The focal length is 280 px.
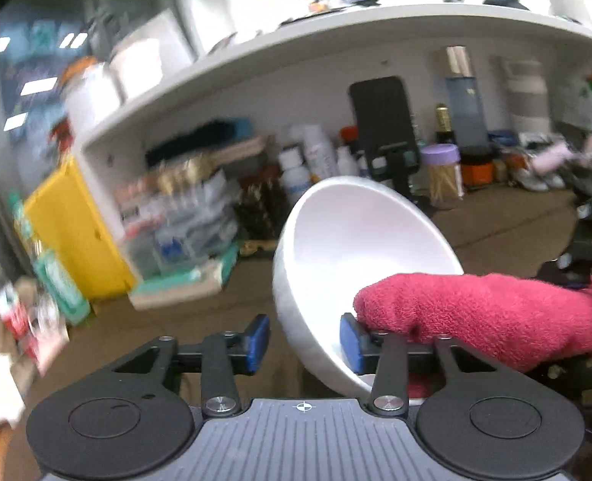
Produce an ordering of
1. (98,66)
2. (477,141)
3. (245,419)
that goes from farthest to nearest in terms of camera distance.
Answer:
(477,141)
(98,66)
(245,419)

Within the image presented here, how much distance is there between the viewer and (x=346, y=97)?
0.40 metres

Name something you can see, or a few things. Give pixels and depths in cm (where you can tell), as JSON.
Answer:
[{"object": "purple-lidded jar", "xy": [442, 170], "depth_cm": 28.9}, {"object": "stand", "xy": [383, 120], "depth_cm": 28.6}, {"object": "pink towel", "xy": [486, 315]}, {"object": "white bowl", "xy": [353, 254]}, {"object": "yellow box", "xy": [70, 230], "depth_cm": 32.4}]

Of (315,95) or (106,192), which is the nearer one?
(106,192)

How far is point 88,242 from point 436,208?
479 mm

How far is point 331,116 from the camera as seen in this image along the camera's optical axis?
41.5 centimetres

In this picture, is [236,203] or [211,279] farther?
[236,203]

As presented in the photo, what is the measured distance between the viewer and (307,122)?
1.387ft

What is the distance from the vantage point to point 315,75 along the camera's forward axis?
0.39 m

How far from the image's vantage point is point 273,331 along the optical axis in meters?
0.23

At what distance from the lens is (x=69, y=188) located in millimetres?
299

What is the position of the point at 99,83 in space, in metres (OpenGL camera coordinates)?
(-0.268, 0.216, -0.271)

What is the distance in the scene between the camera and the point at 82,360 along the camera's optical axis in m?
0.26

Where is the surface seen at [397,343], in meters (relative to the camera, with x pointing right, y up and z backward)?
(0.035, -0.036, -0.089)

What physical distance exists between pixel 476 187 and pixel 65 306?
631 mm

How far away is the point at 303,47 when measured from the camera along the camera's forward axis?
27.8cm

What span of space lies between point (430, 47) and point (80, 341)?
2.289 feet

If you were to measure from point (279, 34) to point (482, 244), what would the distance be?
28.0 centimetres
